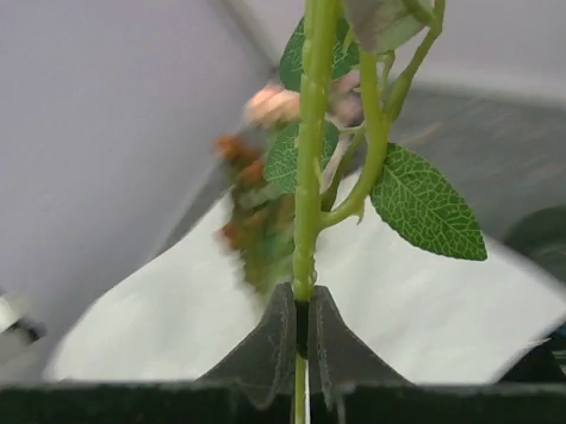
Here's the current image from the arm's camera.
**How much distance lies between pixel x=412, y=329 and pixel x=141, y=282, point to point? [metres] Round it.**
Close to 0.48 meters.

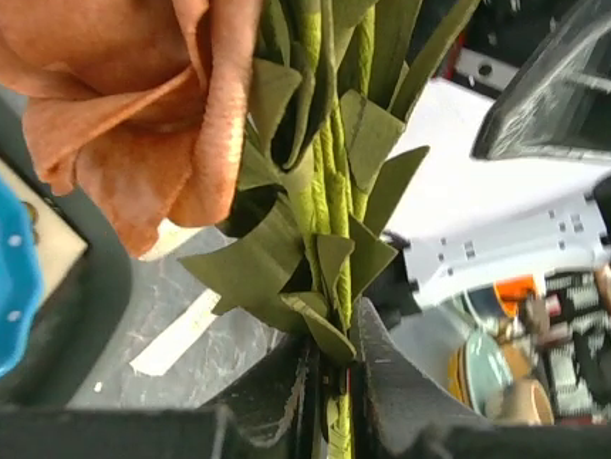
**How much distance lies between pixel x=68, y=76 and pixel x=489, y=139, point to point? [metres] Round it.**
Close to 0.10 meters.

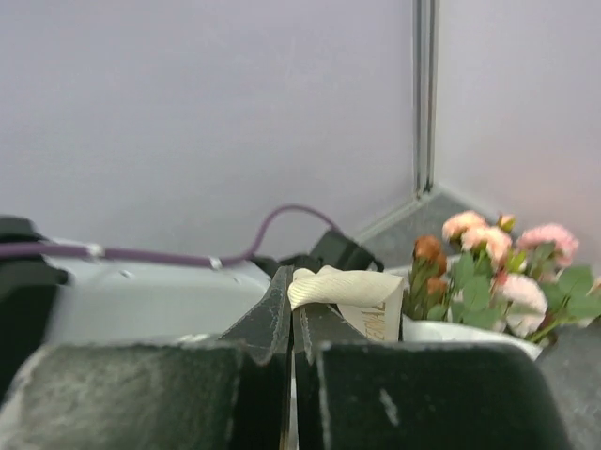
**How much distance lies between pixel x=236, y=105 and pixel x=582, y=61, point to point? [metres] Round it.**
Close to 0.45 meters.

